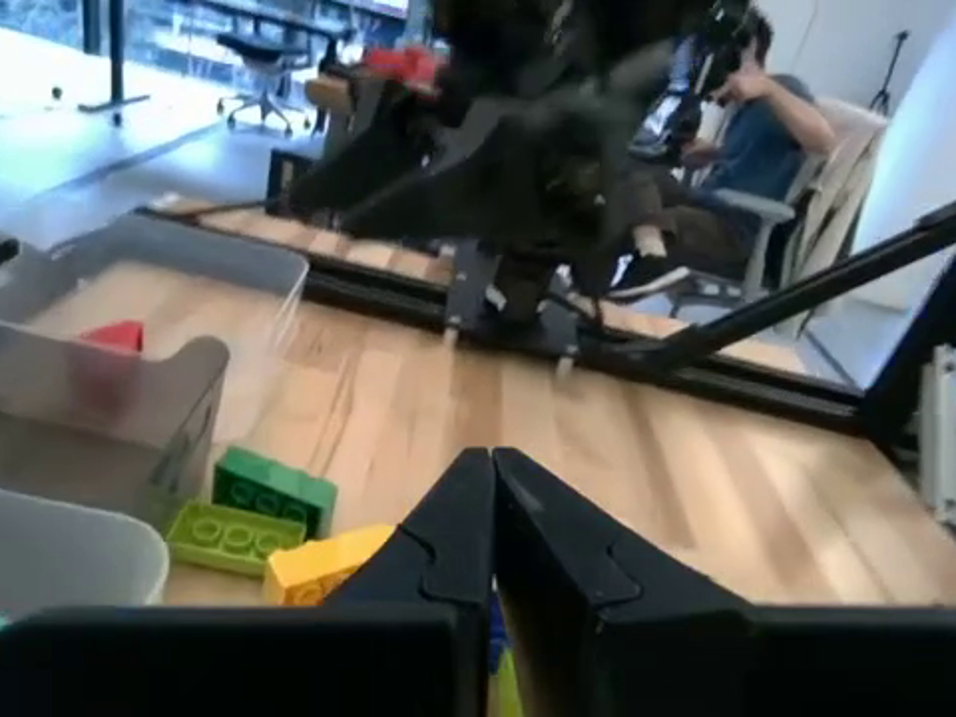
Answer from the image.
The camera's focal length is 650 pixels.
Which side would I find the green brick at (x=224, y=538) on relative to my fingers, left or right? Left
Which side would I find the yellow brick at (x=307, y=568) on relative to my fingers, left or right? Left
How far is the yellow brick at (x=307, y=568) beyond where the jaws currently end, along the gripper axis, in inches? 5.8 inches
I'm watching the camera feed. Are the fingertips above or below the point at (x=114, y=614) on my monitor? Above
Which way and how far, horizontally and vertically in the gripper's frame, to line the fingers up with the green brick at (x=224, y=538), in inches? 4.7 inches left, 5.4 inches down
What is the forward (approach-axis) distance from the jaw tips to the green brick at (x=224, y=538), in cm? 17.7 centimeters
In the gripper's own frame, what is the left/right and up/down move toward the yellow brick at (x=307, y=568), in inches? 2.8 inches left, 5.2 inches down
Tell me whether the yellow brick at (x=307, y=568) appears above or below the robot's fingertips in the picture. Below
